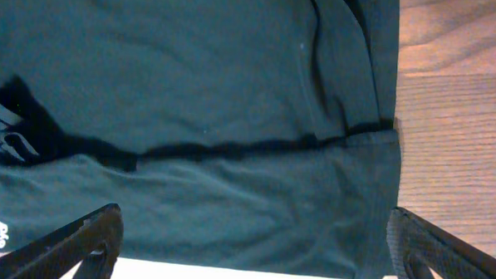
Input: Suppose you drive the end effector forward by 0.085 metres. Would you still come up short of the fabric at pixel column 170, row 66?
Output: Yep
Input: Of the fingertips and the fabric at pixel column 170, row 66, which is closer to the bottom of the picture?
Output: The fingertips
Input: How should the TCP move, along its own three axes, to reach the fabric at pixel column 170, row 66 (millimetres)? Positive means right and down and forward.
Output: [-73, -23, 160]
